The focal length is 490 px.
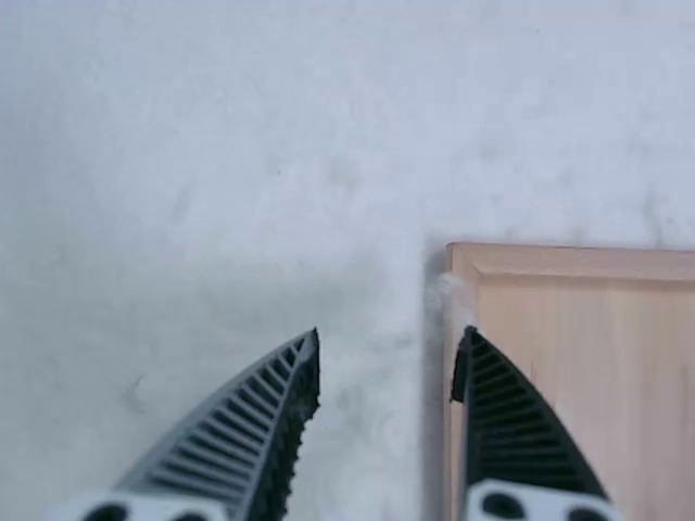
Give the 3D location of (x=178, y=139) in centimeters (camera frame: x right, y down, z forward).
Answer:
(-5.5, -4.0, 16.1)

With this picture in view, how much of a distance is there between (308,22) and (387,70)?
0.03 m

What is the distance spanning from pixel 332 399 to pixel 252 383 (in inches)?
2.19

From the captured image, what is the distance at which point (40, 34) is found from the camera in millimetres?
162

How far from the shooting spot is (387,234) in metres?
0.16

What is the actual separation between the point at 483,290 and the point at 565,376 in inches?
1.49

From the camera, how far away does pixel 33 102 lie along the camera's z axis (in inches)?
6.26

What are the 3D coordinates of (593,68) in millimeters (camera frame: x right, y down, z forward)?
(86, -68, 173)

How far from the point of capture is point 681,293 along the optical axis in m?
0.16

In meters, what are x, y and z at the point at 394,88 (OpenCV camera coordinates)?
(0.016, -0.059, 0.167)

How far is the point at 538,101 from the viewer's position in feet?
0.56

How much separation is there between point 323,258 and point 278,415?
7.2 cm

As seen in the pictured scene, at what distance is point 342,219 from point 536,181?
0.07 metres

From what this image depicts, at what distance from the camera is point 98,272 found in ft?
0.50

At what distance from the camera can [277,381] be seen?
0.10 m

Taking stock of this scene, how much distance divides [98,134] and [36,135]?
0.064ft

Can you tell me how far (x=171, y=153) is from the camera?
0.16 meters

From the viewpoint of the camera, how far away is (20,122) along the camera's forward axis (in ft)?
0.52
